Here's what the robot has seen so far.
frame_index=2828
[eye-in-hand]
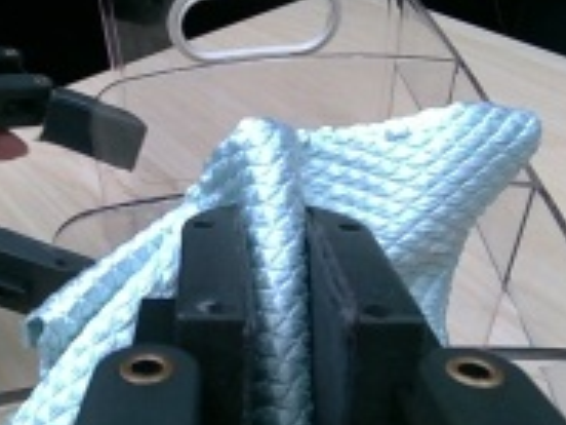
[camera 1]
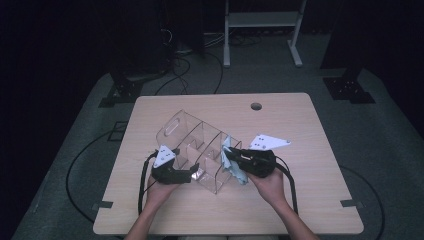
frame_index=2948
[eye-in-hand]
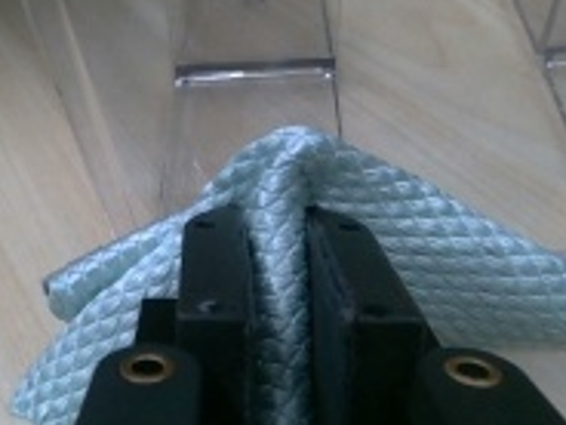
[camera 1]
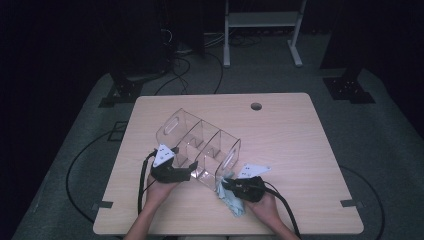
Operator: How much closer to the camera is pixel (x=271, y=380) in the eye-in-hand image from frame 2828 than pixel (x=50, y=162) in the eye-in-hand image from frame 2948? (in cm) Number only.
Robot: 9.1
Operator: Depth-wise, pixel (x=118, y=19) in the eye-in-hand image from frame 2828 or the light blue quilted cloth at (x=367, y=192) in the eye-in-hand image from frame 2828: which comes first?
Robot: light blue quilted cloth at (x=367, y=192) in the eye-in-hand image from frame 2828
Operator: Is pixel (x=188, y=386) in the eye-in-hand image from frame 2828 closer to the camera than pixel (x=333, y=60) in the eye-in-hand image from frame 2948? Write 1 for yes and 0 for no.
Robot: 1
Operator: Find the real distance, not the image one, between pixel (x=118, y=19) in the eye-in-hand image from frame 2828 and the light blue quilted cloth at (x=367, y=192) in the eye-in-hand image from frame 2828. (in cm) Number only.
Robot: 20.8
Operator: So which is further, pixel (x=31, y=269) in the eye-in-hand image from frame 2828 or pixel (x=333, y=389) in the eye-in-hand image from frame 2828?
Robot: pixel (x=31, y=269) in the eye-in-hand image from frame 2828
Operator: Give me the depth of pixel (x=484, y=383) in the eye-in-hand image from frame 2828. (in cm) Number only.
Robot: 6.8
